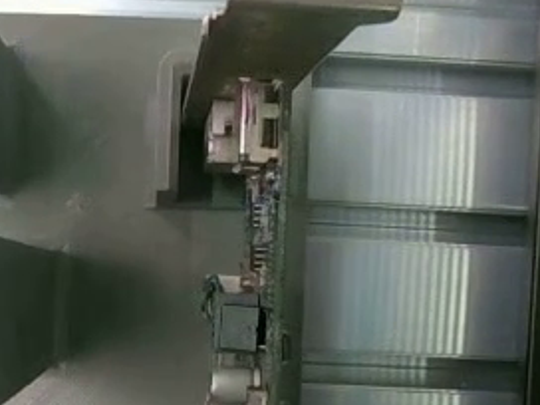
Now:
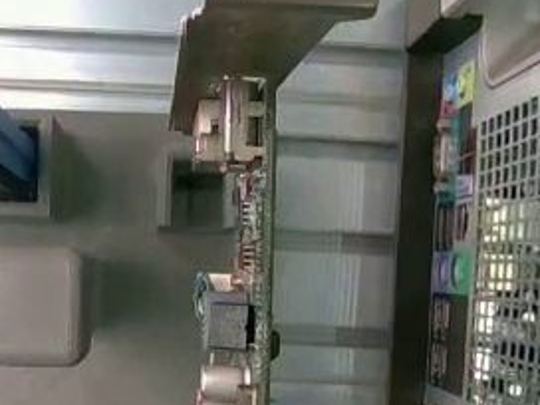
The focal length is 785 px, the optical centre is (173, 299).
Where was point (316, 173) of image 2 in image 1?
[393, 117]
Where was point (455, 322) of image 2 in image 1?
out of view
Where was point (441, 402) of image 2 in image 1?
out of view
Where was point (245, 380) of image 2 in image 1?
moved
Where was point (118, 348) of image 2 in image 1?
[91, 392]
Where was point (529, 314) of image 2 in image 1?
out of view
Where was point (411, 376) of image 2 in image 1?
out of view
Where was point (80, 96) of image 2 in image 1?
out of view
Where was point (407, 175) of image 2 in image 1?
out of view
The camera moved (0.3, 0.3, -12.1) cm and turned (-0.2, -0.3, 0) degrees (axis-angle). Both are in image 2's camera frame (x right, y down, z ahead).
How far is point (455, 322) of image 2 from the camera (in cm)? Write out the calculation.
Same point in image 1: out of view, so can't triangulate
Depth by eye ≈ 28.7 cm
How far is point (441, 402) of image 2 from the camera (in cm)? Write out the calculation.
Same point in image 1: out of view, so can't triangulate
Depth by eye ≈ 29.9 cm
